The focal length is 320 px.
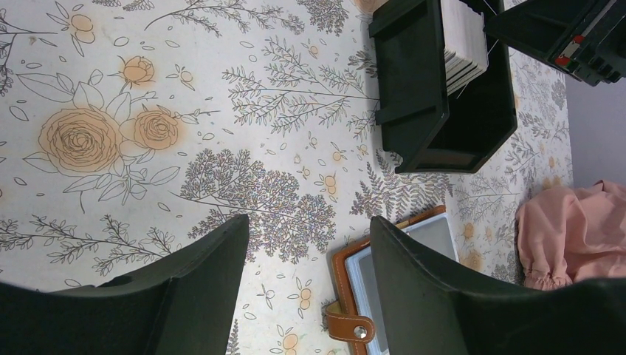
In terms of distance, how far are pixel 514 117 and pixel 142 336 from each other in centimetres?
35.1

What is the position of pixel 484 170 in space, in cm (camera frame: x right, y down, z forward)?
(22.4, -1.4, 41.6)

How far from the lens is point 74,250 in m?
0.178

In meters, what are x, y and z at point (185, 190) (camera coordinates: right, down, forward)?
(-0.087, 0.006, 0.214)

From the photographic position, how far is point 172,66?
0.710ft

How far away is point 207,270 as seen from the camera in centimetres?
9.3

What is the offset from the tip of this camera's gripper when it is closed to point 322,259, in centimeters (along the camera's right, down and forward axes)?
(0.9, 4.8, 11.8)

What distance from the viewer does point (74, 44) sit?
0.188 m

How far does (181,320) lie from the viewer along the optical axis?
0.248 feet

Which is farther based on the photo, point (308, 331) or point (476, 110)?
point (476, 110)

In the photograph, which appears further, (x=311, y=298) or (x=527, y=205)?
(x=527, y=205)

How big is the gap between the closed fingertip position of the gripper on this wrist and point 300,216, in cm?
11.1

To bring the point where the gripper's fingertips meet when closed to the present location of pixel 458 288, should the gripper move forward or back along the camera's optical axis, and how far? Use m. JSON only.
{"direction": "back", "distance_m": 0.083}

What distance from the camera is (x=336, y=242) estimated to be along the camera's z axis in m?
0.276

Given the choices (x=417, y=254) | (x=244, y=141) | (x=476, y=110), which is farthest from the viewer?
(x=476, y=110)

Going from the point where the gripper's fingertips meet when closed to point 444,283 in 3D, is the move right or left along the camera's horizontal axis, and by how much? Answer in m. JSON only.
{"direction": "right", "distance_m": 0.032}

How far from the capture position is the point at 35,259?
0.169m

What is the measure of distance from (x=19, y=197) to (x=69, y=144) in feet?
0.120

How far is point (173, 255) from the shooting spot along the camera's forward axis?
0.094m

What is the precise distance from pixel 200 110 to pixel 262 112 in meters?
0.048

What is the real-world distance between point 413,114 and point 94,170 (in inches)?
9.40

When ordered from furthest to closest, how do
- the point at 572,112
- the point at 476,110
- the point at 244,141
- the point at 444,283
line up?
the point at 572,112 > the point at 476,110 > the point at 244,141 > the point at 444,283

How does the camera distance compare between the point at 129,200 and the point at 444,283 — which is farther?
the point at 129,200

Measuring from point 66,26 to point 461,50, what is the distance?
11.18 inches

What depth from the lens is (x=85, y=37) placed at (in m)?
0.191

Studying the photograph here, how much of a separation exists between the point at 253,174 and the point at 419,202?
0.189 meters

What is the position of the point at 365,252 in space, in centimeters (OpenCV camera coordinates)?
(4.4, 6.2, 27.6)
